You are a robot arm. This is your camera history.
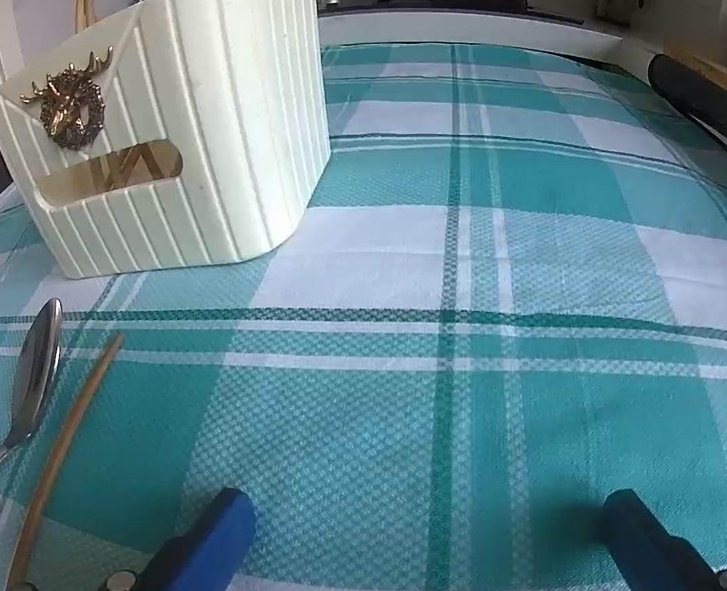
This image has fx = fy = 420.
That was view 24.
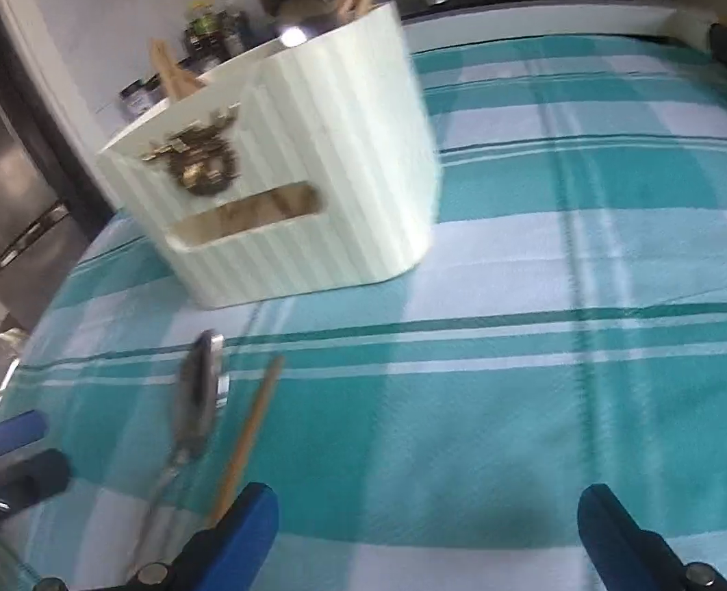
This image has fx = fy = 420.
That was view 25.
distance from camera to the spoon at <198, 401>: 18 cm
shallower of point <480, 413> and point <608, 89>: point <480, 413>
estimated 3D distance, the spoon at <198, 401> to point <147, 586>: 13 cm
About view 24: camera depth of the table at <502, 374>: 13 cm
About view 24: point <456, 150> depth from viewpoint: 25 cm
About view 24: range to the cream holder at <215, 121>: 14 cm
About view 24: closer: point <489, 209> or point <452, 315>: point <452, 315>
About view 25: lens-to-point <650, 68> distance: 34 cm
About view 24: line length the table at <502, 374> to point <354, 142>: 20 cm
